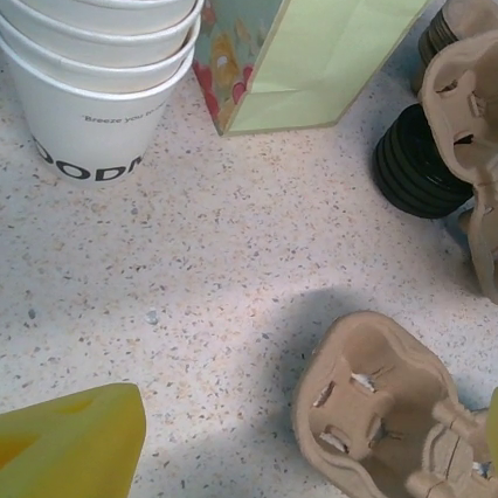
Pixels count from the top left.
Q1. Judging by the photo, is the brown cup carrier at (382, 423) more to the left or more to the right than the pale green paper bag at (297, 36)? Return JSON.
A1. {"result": "right"}

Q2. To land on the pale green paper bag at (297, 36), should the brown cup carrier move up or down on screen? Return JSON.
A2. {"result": "up"}

